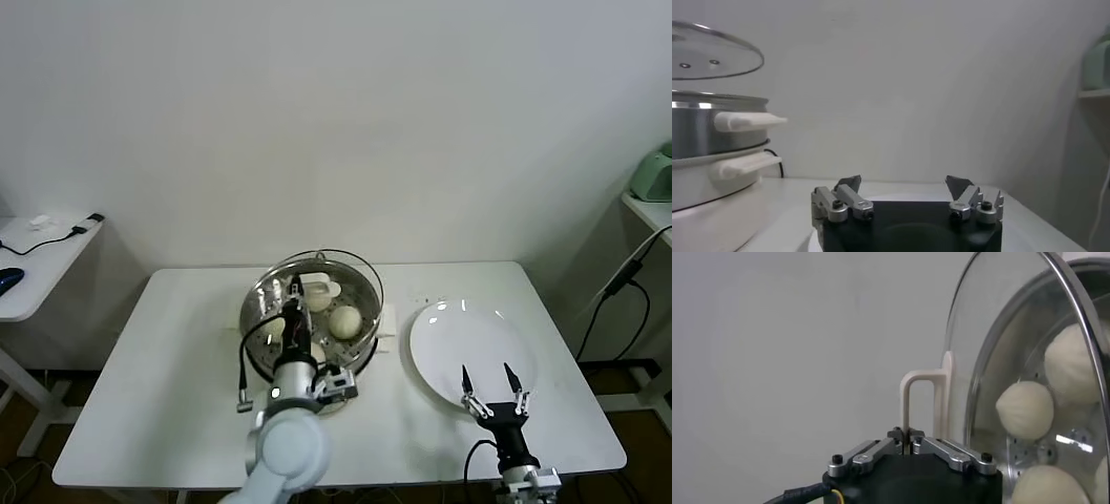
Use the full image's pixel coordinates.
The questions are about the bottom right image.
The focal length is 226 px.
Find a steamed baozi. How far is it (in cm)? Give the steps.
Position in the image: (1025, 410)
Endpoints: (1025, 381), (1025, 440)
Apparent size = 440 - 381 = 59 px
Physical size ≈ 7.5 cm
Distance from the camera = focal length · physical size / apparent size = 226 · 7.5 / 59 = 28.7 cm
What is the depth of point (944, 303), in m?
0.520
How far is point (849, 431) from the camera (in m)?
0.574
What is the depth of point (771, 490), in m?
0.602
